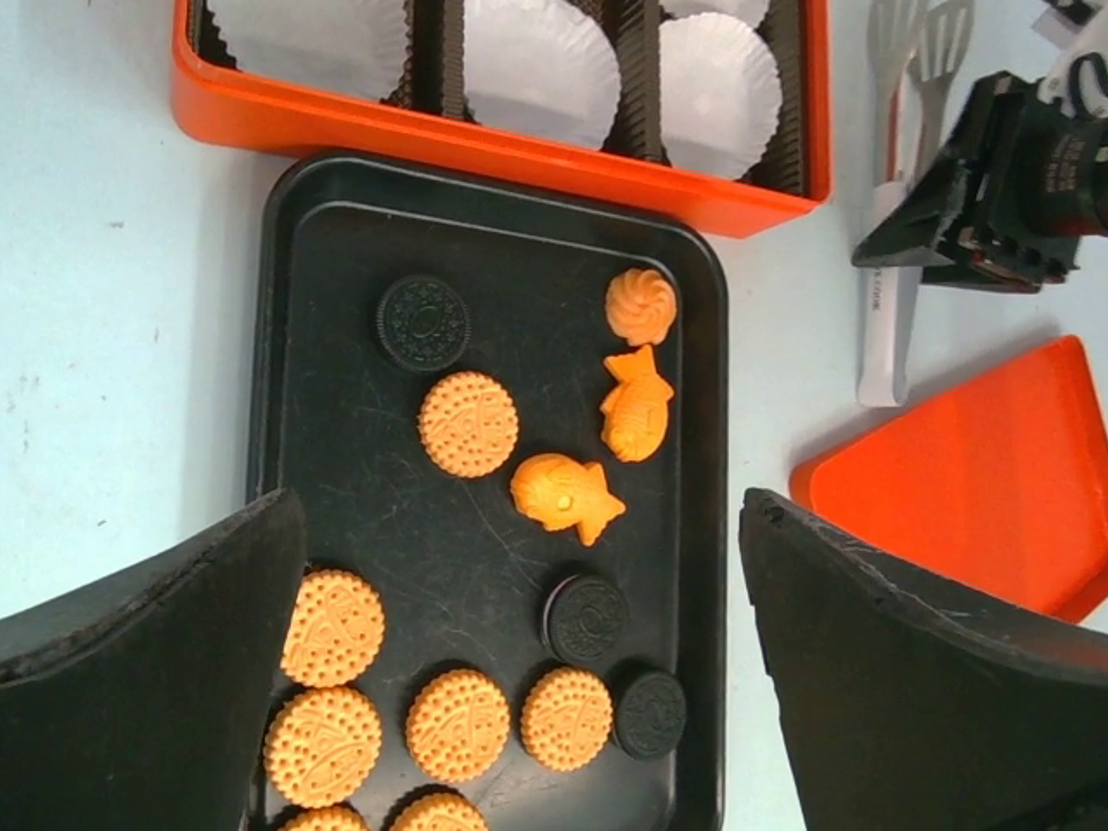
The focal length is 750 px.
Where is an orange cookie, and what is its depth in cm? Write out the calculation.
Pixel: (461, 708)
Edge pixels: (424, 769), (492, 684)
Size in pixels = √((492 − 424)² + (769 − 684)²) = 109 px
Real size ≈ 4.6 cm
Distance = focal length × real size / size in pixels = 750 × 4.6 / 109 = 31.7 cm
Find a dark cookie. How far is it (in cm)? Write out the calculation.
Pixel: (419, 307)
Edge pixels: (423, 276), (423, 371)
Size in pixels = 371 − 276 = 95 px
Real size ≈ 4.3 cm
Distance = focal length × real size / size in pixels = 750 × 4.3 / 95 = 33.9 cm
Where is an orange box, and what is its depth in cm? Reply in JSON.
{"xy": [241, 111], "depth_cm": 28.4}
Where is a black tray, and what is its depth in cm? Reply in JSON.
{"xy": [374, 220], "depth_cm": 34.2}
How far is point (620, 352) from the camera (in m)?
0.396
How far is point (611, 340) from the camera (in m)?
0.395
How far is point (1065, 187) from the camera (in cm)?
36.5
